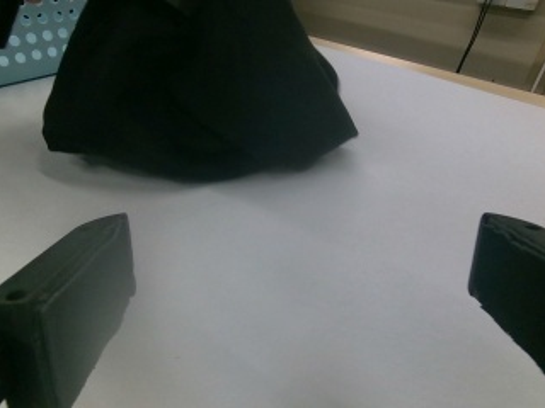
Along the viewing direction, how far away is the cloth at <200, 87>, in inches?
8.7 in

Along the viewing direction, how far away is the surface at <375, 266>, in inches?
7.5 in

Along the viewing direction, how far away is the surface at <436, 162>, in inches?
10.7 in

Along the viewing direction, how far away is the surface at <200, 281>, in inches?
7.1 in

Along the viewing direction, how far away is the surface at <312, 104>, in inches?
9.1 in

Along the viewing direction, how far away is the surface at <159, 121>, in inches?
9.1 in

